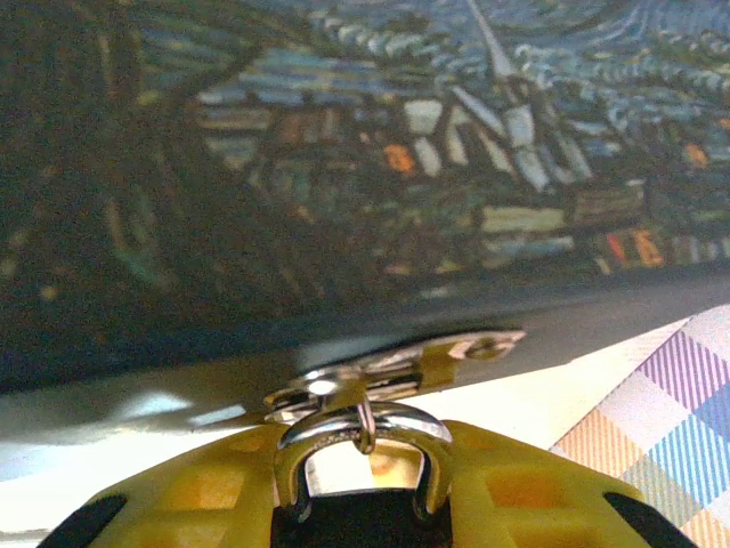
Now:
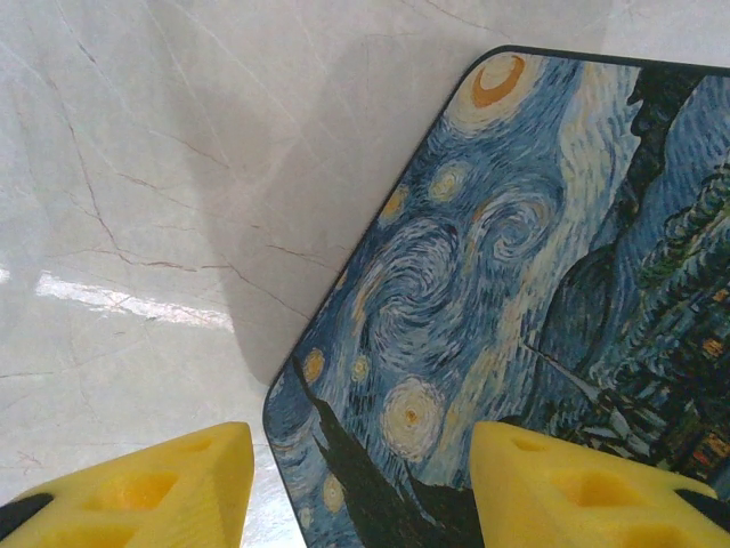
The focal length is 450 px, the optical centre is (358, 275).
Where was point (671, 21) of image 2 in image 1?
out of view
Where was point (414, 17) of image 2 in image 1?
out of view
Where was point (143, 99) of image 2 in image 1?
out of view
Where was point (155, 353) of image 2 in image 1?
out of view
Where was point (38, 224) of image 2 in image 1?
out of view
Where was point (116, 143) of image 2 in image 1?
out of view
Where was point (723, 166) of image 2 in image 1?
out of view
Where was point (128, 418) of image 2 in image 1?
out of view
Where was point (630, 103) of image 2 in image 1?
out of view
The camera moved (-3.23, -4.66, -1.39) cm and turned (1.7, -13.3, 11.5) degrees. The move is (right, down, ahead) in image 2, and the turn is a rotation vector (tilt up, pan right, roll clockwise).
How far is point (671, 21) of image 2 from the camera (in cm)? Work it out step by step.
Same point in image 1: out of view, so can't triangulate
Estimated depth ≈ 19.1 cm
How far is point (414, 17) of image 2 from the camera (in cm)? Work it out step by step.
Same point in image 1: out of view, so can't triangulate
Estimated depth ≈ 14.8 cm
